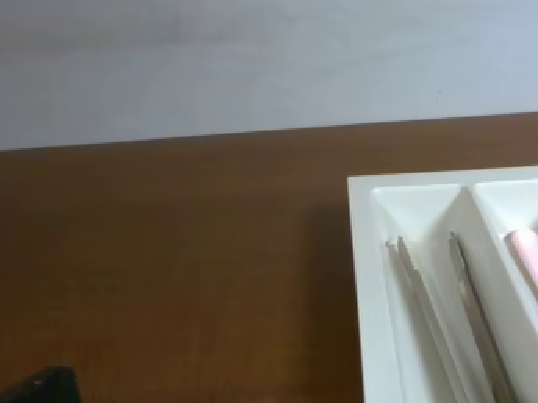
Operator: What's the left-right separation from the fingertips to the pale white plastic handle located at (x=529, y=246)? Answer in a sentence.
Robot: Laterally, the pale white plastic handle located at (x=529, y=246) lies away from the gripper tips by 15.6 centimetres right.
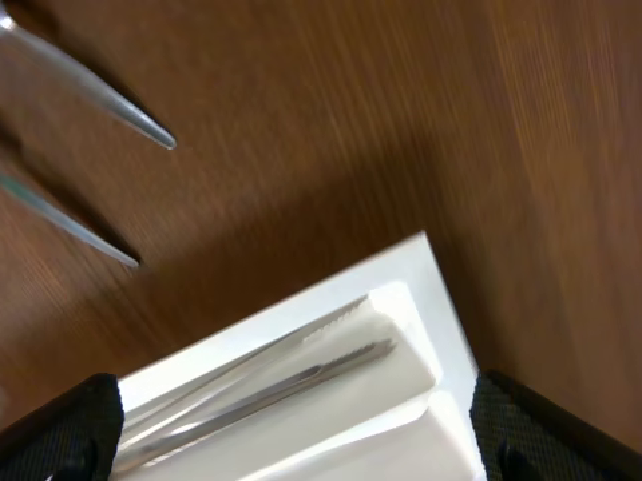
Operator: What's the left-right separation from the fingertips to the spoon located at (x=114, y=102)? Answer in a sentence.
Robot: Laterally, the spoon located at (x=114, y=102) lies away from the gripper tips by 9.6 centimetres left.
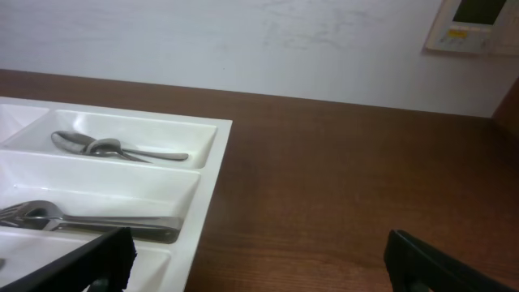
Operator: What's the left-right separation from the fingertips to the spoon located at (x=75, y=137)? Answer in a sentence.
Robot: Laterally, the spoon located at (x=75, y=137) lies away from the gripper tips by 26.8 centimetres left.
